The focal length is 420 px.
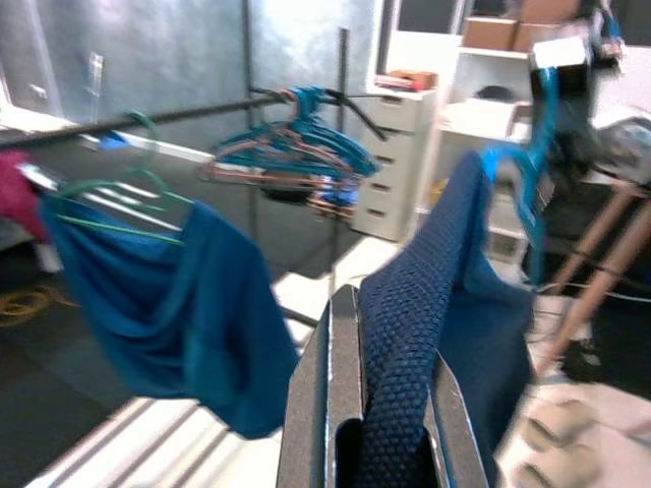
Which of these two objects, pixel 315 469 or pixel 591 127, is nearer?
pixel 315 469

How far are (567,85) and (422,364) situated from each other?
0.34m

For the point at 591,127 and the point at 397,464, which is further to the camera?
the point at 591,127

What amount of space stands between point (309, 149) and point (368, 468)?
73.9 cm

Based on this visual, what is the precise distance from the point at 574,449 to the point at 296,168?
95.6 centimetres

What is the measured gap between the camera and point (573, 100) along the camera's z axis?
329 mm

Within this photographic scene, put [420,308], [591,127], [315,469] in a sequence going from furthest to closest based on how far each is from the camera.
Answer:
[591,127] > [420,308] > [315,469]

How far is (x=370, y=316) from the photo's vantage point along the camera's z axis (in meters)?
0.08

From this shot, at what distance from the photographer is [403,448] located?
64 mm

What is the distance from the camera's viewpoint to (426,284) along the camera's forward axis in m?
0.09

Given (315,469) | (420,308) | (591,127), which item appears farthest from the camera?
(591,127)

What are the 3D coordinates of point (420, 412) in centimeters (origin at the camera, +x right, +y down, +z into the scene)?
(1.5, 2.9, 6.7)

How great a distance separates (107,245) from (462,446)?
57.3cm

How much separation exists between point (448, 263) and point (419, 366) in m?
0.03

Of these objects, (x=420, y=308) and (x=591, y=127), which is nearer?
(x=420, y=308)

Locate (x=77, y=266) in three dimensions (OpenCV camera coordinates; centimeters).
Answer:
(-33.0, 3.8, 53.8)

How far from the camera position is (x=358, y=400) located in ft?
0.22

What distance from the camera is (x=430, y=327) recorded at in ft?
0.25

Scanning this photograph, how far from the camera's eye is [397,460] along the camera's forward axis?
0.210 feet

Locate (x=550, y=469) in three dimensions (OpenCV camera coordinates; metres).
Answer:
(0.518, 0.543, 0.956)

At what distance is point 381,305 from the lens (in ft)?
0.28

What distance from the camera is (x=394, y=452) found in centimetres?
6.4
